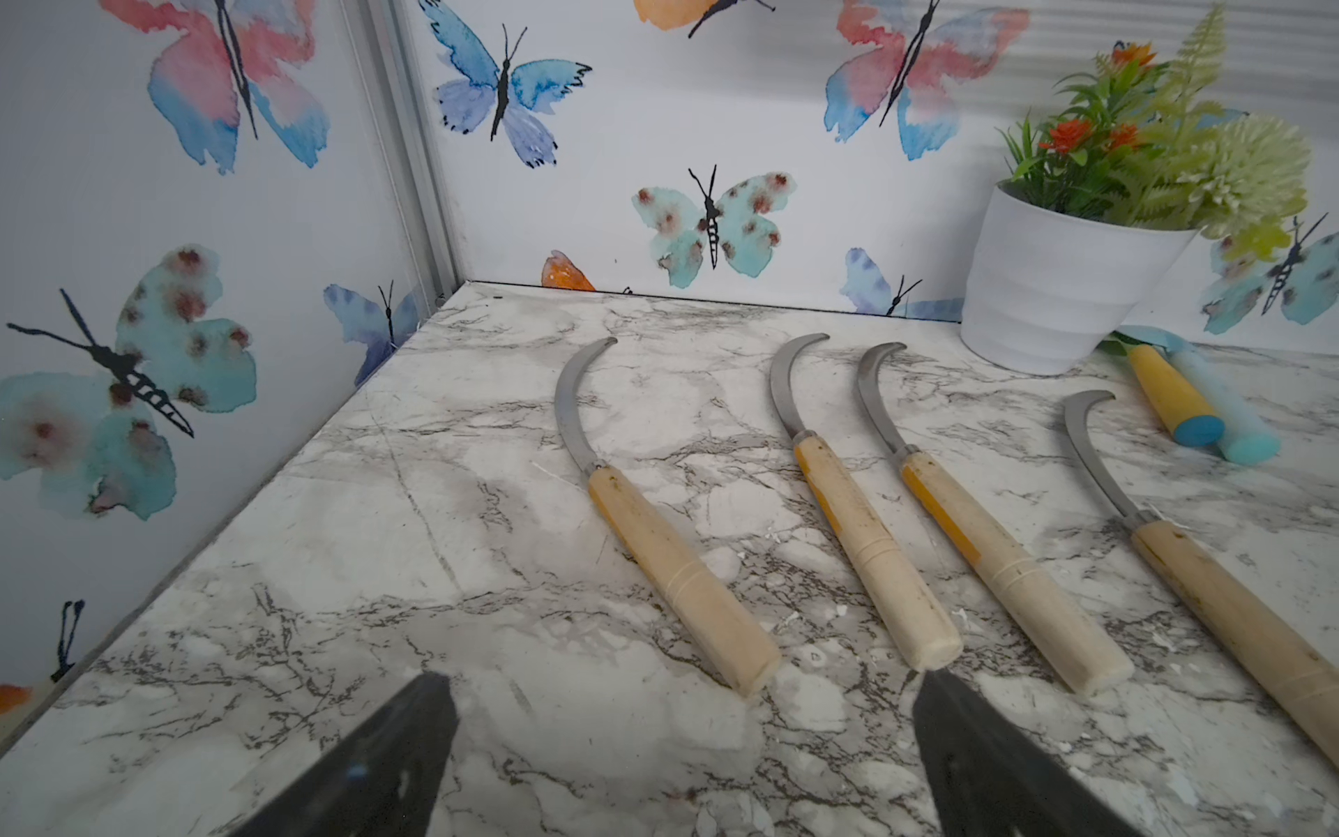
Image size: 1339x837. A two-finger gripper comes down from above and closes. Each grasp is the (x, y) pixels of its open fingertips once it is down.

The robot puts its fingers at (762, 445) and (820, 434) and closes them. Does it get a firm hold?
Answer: No

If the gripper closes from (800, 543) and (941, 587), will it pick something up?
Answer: Yes

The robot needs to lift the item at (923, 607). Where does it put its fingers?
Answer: [[796, 544], [897, 521]]

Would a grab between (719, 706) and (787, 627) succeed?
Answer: No

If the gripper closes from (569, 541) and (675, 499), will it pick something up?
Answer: Yes

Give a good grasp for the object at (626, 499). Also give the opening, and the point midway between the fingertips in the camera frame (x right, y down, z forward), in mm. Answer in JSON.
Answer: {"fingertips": [[592, 548], [665, 508]], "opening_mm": 43, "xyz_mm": [-23, 48, 239]}

